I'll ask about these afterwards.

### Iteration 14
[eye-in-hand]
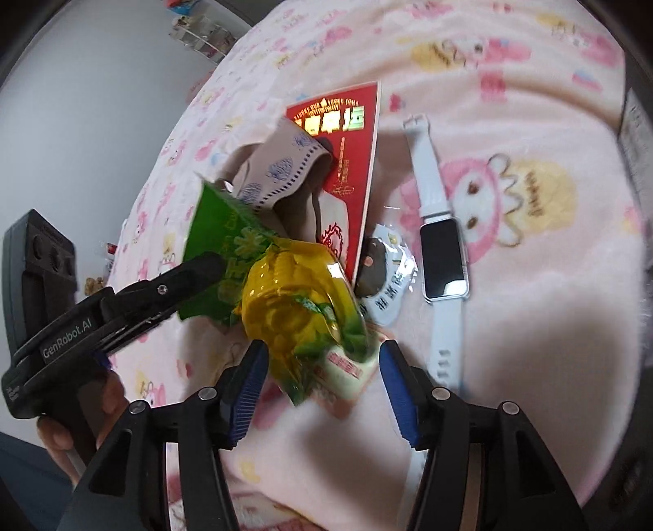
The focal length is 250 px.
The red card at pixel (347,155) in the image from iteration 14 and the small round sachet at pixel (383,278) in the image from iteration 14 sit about 7 cm from each other.

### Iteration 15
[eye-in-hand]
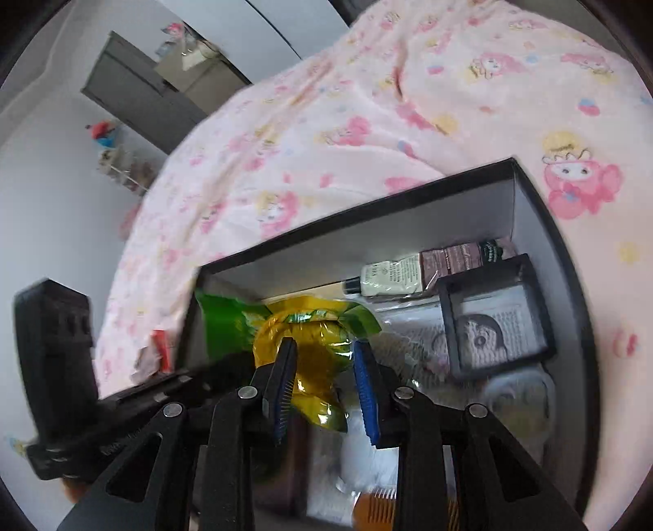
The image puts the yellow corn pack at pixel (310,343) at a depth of 13 cm.

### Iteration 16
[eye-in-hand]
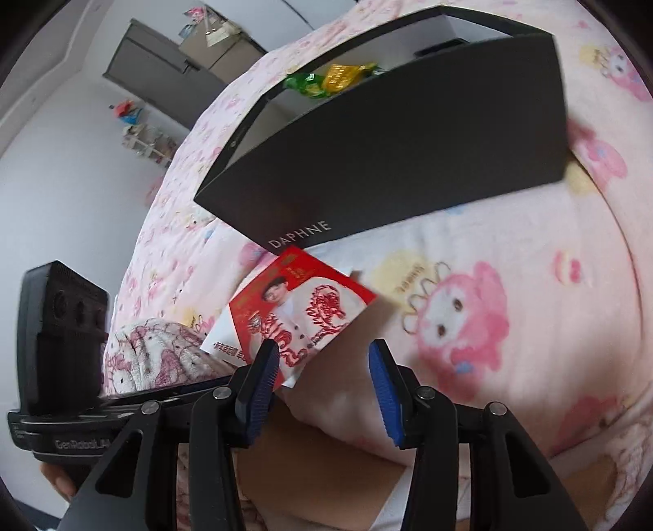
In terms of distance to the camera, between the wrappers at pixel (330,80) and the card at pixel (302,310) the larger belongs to the wrappers.
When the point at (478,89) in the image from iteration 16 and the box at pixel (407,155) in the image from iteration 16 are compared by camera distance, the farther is the box at pixel (407,155) in the image from iteration 16.
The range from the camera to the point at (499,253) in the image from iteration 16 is 12 cm.
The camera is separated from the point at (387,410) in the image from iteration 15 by 7 cm.
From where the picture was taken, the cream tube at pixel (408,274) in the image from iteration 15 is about 19 cm away.
